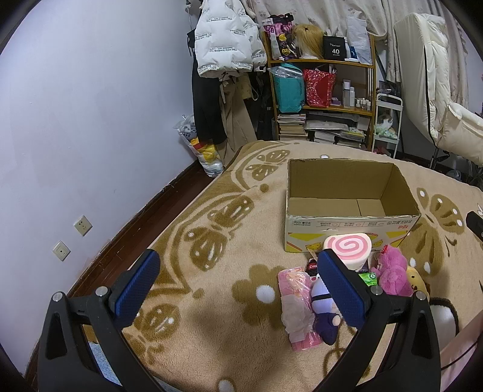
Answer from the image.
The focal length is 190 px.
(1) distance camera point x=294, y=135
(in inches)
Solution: Around 47.5 in.
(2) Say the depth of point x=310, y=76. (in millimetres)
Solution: Around 916 mm.
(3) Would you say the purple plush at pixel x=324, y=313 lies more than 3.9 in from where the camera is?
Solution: Yes.
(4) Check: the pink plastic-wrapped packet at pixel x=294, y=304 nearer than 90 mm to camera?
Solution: No.
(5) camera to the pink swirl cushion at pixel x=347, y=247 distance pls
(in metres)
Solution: Around 0.239 m.
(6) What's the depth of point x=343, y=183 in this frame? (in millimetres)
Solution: Around 357 mm.
